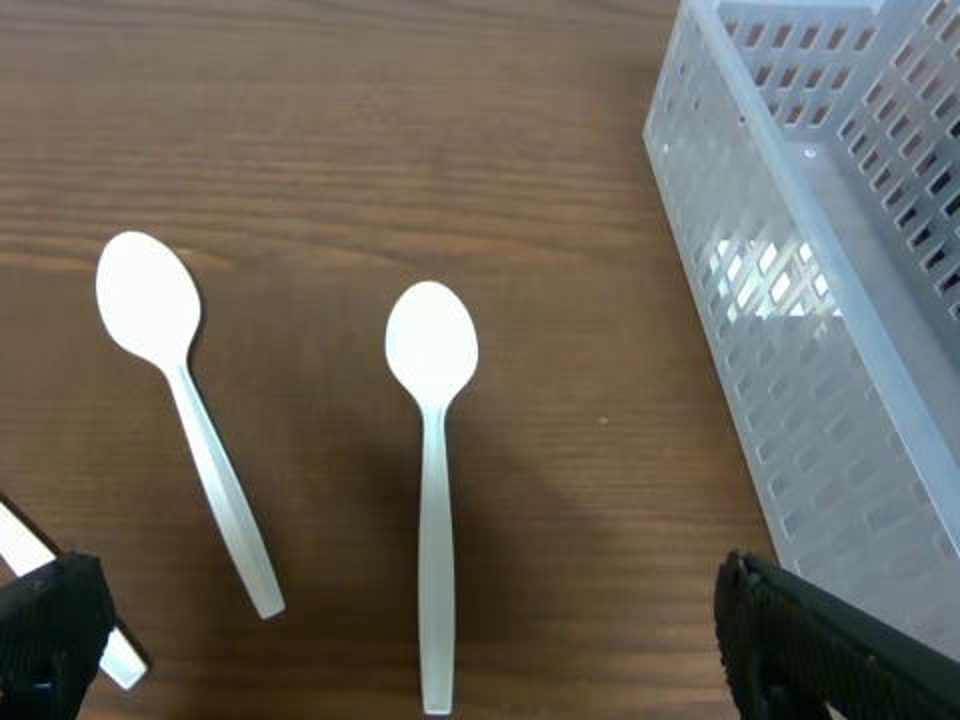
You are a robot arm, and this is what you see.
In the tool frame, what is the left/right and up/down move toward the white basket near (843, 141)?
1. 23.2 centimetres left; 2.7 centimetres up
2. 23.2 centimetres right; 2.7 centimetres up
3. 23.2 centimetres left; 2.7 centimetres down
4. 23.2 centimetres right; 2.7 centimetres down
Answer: 2
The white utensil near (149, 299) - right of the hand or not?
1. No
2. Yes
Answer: 1
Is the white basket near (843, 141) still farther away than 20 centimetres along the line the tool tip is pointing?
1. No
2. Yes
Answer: 2
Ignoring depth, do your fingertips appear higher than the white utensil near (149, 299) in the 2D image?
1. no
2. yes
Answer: 1
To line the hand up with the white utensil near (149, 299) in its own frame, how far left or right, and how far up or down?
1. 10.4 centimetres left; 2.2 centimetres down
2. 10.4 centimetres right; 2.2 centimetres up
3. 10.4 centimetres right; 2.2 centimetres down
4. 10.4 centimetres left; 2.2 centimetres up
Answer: 1
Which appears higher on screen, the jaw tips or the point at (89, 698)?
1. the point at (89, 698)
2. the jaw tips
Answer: 2
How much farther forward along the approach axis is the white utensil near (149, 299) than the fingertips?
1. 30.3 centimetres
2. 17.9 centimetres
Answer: 2
